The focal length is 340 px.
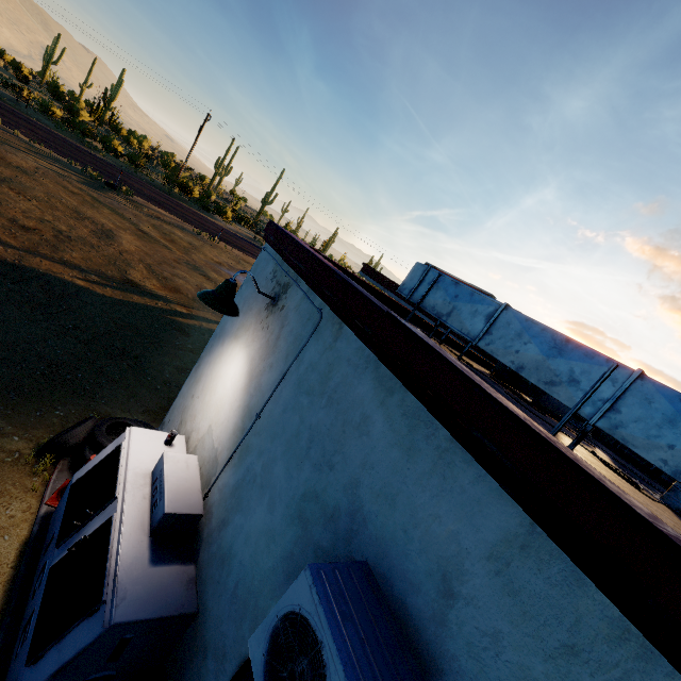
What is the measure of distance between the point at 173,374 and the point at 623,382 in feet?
27.8

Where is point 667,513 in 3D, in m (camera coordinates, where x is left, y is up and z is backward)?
(-3.17, -1.67, -3.29)

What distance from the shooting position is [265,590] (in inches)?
88.2

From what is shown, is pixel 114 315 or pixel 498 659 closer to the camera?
pixel 498 659

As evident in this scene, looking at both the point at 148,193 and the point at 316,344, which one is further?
the point at 148,193

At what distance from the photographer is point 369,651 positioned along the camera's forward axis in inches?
51.3

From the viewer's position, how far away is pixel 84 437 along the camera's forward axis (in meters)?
4.70

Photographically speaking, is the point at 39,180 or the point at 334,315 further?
the point at 39,180

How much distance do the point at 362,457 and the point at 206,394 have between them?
284 cm

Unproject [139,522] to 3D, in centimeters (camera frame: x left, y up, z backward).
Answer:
(177, -161, -301)

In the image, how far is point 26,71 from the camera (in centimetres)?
4791

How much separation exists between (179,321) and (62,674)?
960 cm

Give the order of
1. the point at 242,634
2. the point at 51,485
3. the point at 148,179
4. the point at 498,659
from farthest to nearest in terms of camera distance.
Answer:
1. the point at 148,179
2. the point at 51,485
3. the point at 242,634
4. the point at 498,659

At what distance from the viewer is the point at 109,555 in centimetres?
271

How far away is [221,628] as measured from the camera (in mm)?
2436

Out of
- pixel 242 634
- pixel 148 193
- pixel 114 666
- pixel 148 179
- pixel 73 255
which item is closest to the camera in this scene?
pixel 242 634

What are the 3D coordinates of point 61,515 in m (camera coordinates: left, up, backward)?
(2.92, -1.83, -3.56)

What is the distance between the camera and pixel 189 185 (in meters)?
35.8

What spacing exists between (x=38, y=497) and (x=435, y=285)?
540 cm

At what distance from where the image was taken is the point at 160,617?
98.7 inches

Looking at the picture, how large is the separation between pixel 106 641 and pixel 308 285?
303 cm

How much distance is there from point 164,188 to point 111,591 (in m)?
36.2

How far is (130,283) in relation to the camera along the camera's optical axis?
11258 mm
